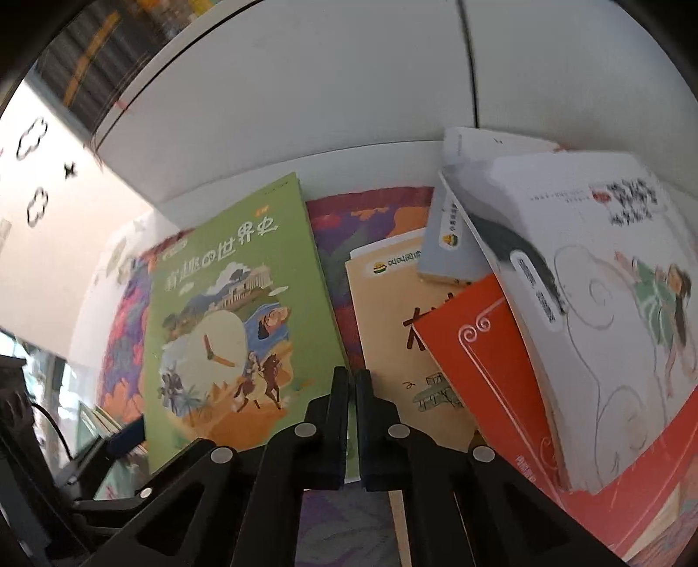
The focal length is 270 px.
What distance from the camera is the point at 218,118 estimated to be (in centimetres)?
19.5

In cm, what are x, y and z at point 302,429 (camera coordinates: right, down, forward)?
(-1.4, 3.5, 7.2)

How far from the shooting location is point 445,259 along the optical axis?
5.06 inches

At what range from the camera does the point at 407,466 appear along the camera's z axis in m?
0.061

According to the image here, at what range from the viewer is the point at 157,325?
0.603 ft

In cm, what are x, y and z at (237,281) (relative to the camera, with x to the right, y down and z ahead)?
(-7.3, -1.7, 16.5)

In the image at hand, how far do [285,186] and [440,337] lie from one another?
16.6 cm

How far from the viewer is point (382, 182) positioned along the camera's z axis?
0.598 ft

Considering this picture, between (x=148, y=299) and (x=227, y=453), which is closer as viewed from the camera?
(x=227, y=453)

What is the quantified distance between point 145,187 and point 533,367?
0.482 metres

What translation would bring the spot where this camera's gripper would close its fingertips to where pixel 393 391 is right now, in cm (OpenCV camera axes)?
(1.8, 0.0, -1.5)

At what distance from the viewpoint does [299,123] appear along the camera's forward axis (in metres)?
0.202

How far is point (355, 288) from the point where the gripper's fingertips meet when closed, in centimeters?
4.7

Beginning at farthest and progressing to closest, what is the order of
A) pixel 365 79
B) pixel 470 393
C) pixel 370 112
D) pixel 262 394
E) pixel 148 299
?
pixel 148 299
pixel 370 112
pixel 365 79
pixel 262 394
pixel 470 393

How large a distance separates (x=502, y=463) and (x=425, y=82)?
0.757 feet

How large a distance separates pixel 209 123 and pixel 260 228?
0.500 feet

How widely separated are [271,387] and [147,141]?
32.8 cm

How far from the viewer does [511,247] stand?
0.354 ft

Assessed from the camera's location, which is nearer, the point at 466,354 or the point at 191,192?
the point at 466,354

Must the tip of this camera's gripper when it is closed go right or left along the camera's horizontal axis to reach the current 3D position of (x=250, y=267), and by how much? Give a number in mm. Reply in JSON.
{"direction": "left", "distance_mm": 65}

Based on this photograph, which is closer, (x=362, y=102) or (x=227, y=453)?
(x=227, y=453)

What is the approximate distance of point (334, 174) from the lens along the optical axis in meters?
0.205

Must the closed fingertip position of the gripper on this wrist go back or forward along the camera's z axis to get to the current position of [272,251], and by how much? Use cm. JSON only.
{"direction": "forward", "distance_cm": 3.7}

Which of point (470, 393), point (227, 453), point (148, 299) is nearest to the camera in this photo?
point (227, 453)

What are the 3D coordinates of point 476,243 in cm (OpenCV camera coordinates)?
(6.6, -3.3, 12.7)

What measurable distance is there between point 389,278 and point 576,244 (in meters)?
0.097

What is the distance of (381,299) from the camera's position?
132 mm
